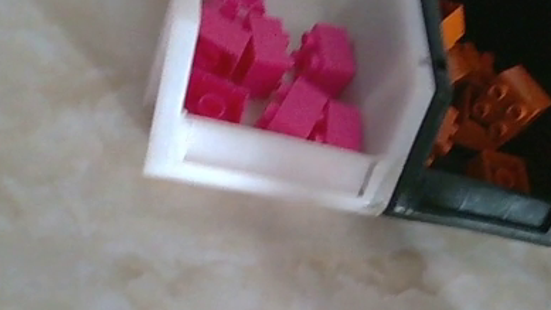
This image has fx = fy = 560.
To swap the places of the orange bricks seen at (497,105) and the magenta bricks seen at (257,62), which way in the image must the orange bricks seen at (497,105) move, left or right?
Answer:
Left.
If the picture were mirrored vertically, on which side of the orange bricks seen at (497,105) would the magenta bricks seen at (257,62) show up, right or left?
Answer:
Left.
If I flick the black bin seen at (468,196) sideways toward whichever left-or-right border of the image is closest, does it go left or right?
Answer:
Right.
